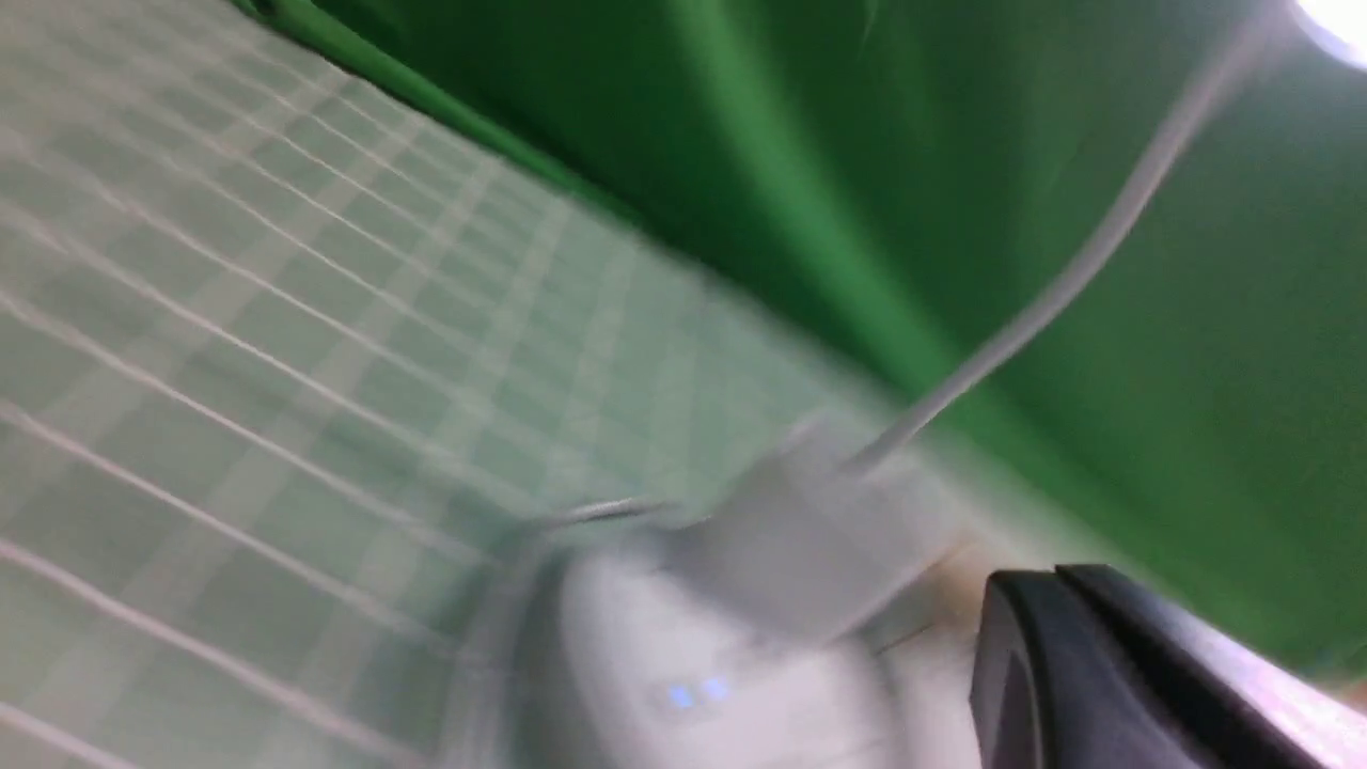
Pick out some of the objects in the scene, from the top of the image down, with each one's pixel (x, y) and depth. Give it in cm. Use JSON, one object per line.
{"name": "green curtain", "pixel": [895, 179], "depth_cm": 60.5}
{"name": "white plastic device", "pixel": [805, 547], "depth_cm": 32.2}
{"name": "white plastic device", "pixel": [641, 670], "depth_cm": 29.0}

